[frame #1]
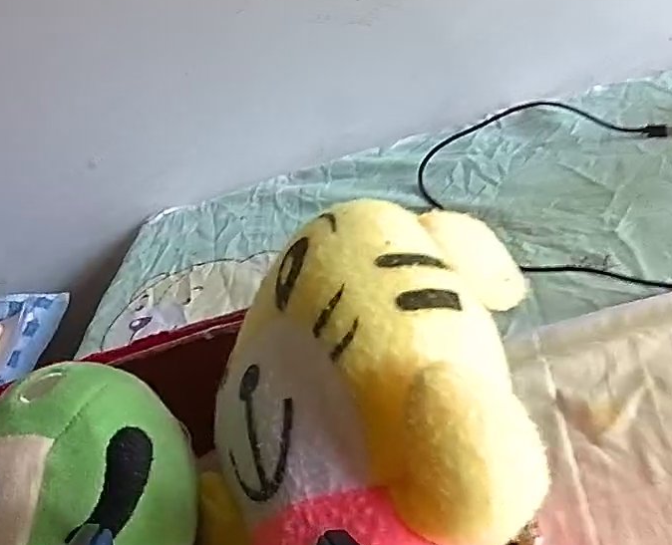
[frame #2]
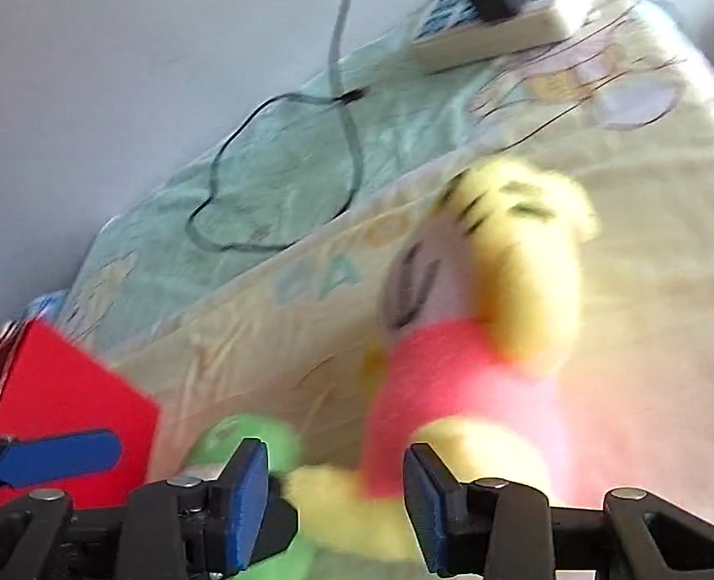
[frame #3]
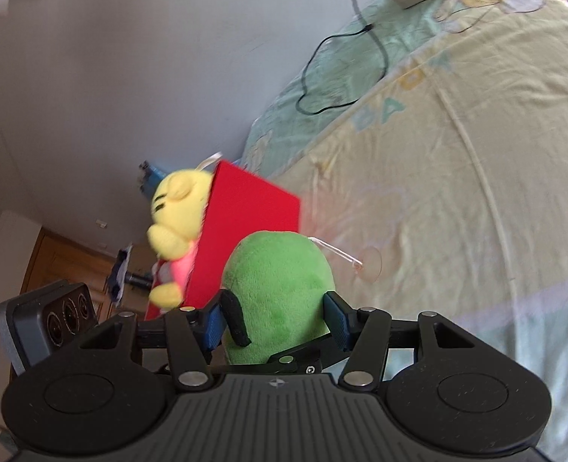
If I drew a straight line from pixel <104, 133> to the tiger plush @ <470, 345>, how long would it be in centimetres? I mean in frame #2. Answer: around 71.1 cm
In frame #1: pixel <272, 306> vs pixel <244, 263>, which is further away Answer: pixel <244, 263>
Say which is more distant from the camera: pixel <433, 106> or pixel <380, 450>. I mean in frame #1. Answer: pixel <433, 106>
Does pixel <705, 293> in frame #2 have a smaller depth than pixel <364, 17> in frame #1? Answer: yes
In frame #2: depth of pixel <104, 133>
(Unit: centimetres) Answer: around 78.4 cm
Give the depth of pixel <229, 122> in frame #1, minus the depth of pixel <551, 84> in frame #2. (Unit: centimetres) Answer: 27.5 cm
